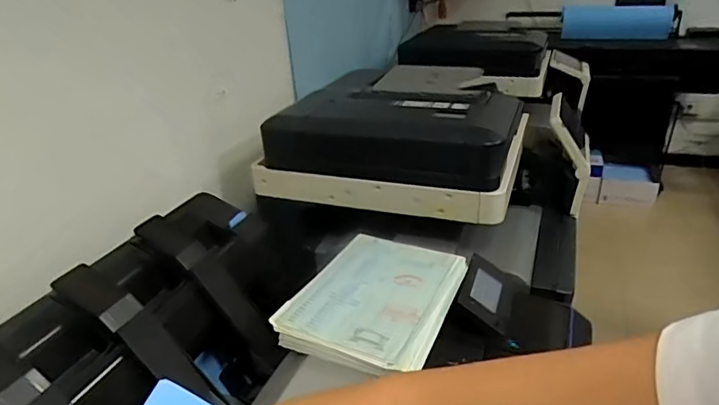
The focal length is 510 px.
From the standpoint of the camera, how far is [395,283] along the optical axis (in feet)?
2.873

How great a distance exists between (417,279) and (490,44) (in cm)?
148.9

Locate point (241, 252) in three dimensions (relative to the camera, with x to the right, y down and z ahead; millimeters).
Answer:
(-233, 98, 1018)

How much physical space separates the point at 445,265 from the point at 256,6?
110.5 centimetres

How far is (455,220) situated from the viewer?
3.818 ft

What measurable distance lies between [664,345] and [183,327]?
827 millimetres

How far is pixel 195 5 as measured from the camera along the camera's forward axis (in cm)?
157.8

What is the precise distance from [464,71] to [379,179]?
608 mm

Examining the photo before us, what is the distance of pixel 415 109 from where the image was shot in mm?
1231

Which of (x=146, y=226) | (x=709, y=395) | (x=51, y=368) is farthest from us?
(x=146, y=226)

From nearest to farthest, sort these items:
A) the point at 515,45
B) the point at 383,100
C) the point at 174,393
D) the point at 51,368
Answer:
1. the point at 174,393
2. the point at 51,368
3. the point at 383,100
4. the point at 515,45

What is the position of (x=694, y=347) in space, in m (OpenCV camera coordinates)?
(0.149, 0.064, 0.229)

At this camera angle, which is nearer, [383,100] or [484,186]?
[484,186]

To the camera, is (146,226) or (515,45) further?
(515,45)

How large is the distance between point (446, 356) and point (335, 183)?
532mm

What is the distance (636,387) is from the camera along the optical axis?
241 millimetres

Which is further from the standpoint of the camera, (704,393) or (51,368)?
(51,368)

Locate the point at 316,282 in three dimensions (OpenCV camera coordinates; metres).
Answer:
(-0.074, 0.137, 0.882)

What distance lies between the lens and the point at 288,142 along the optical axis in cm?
122.9

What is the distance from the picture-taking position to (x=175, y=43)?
1.647m

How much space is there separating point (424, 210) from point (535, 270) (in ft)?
0.925

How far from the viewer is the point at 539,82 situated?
2.036 metres

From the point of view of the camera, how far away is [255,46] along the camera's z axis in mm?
1714
